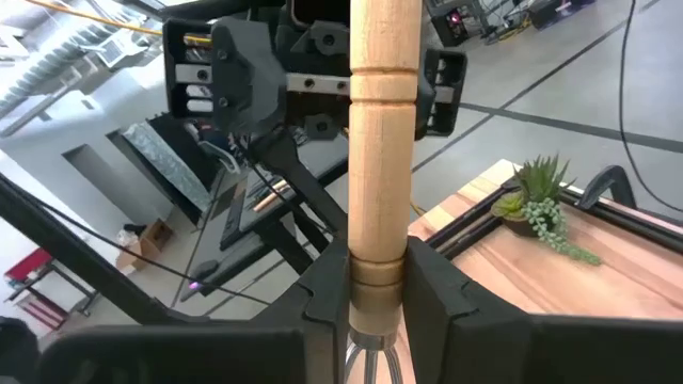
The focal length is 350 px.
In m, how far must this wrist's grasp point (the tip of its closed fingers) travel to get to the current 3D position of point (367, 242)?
0.017

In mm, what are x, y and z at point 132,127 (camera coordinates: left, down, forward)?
(2988, -975, 4991)

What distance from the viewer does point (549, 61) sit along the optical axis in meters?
3.069

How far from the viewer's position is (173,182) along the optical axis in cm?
527.2

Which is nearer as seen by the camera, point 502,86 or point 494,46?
point 502,86

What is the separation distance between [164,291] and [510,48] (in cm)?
485.3

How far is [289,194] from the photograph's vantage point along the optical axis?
109.9cm

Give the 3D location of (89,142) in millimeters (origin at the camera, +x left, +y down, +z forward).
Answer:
(3863, -808, 5306)

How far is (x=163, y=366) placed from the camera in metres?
0.035

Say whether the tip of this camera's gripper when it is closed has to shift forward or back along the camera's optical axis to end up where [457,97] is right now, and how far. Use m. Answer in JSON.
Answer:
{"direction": "forward", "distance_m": 0.122}

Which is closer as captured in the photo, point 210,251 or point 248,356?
point 248,356

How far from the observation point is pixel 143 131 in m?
5.056

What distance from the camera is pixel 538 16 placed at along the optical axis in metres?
3.750

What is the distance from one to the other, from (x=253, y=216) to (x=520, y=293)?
813 millimetres

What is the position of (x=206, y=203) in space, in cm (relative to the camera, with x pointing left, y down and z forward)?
(212.0, 14.2, 555.3)

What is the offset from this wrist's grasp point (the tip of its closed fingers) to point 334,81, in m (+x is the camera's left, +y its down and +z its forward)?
(0.013, -0.088, 0.104)

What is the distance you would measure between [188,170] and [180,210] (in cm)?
81.1

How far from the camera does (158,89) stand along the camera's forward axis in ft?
17.715

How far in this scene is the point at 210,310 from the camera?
3051mm

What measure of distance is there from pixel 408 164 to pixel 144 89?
20.596ft

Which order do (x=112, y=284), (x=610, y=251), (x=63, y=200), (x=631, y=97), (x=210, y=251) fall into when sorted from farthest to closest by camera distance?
(x=63, y=200) → (x=631, y=97) → (x=210, y=251) → (x=112, y=284) → (x=610, y=251)

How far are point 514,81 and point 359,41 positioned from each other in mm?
3622

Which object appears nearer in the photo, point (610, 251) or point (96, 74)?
point (610, 251)

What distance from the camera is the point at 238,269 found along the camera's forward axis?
3.766 ft

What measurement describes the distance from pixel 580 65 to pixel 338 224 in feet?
9.950

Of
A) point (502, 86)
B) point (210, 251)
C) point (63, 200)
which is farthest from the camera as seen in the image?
point (63, 200)

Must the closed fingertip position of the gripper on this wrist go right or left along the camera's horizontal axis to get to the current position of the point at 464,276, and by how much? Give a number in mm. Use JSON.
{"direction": "right", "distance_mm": 18}
